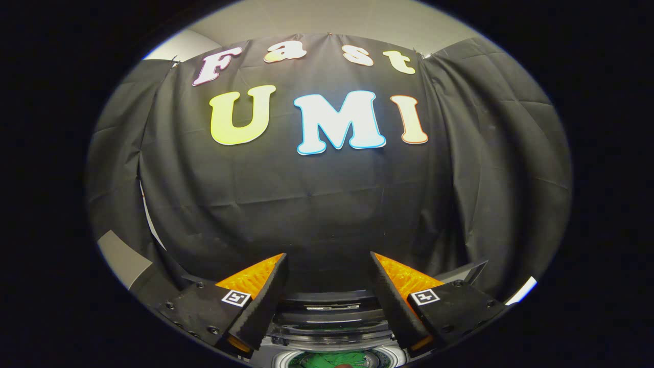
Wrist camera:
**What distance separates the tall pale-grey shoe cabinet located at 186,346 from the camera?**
The camera can't see the tall pale-grey shoe cabinet from here.

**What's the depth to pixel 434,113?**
About 0.678m.

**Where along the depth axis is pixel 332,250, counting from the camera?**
Estimated at 0.676m.

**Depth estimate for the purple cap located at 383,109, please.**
This image doesn't seem to have a purple cap in it.

